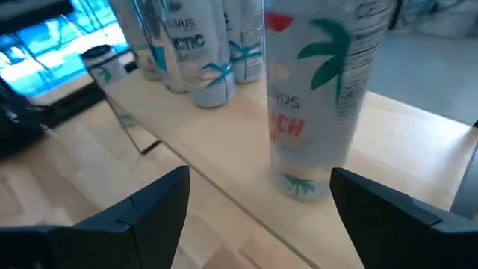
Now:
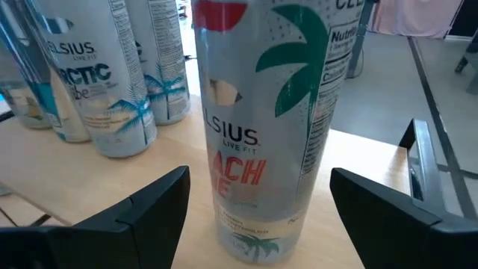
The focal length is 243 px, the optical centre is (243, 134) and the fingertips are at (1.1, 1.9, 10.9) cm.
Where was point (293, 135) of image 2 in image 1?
[325, 104]
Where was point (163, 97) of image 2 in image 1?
[243, 60]
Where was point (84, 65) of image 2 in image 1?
[187, 35]
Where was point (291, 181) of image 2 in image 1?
[325, 138]
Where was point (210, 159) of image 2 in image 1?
[269, 114]
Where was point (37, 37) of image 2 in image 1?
[159, 14]
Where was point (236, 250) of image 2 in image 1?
[282, 184]
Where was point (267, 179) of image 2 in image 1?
[305, 134]
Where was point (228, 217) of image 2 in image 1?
[278, 159]
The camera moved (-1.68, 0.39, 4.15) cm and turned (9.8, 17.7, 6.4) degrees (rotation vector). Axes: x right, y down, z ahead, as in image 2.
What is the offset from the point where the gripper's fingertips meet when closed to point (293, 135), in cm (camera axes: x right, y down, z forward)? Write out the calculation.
Match in image 1: (325, 104)
Lens distortion: small
Corrected for the turn = (325, 104) rotated by (-9.8, -17.7, -6.4) degrees = (245, 142)
Disparity in x = 245 - 293 = -48 px
Pixels from centre = 245 - 243 = 2 px
Depth = (focal length · move right - pixels from centre · move ahead) / disparity = (243 · (-1.68) - 2 · 4.15) / (-48) = (-408.24 - 8.3) / (-48) = -416.54 / (-48) = 8.7 cm
Right of the camera = (x - centre x) · depth / focal length = (293 - 243) · 8.7 / 243 = 1.8 cm
Down from the camera = (y - centre y) · depth / focal length = (135 - 134) · 8.7 / 243 = 0.0 cm
From the fingertips = (right, down, depth) - fingertips = (1.8, 0.0, 8.7) - (1.1, 1.9, 10.9) = (0.7, -1.9, -2.2) cm
Between the fingers? no
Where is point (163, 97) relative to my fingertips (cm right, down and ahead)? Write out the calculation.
Match in image 1: (243, 60)
Lens distortion: small
Corrected for the turn = (243, 60) rotated by (-9.8, -17.7, -6.4) degrees = (161, 106)
Disparity in y = 106 - 97 = 9 px, too small to triangulate
Estimated depth ≈ 23.9 cm
Right of the camera = (x - centre x) · depth / focal length = (163 - 243) · 23.9 / 243 = -7.9 cm
Down from the camera = (y - centre y) · depth / focal length = (97 - 134) · 23.9 / 243 = -3.6 cm
From the fingertips = (right, down, depth) - fingertips = (-7.9, -3.6, 23.9) - (1.1, 1.9, 10.9) = (-9.0, -5.5, 13.0) cm
Between the fingers? no
